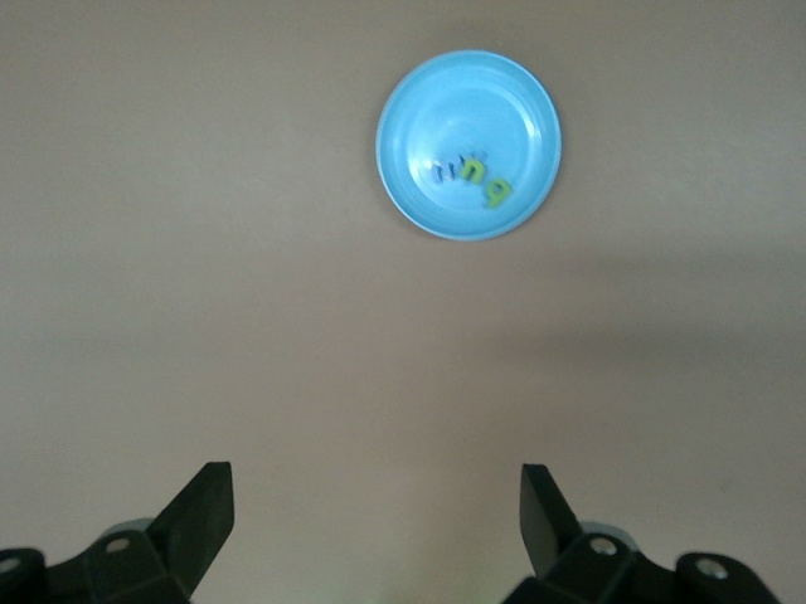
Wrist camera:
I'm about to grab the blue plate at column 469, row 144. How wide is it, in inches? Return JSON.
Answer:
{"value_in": 7.9}
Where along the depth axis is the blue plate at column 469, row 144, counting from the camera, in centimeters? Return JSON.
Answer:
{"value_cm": 54.9}
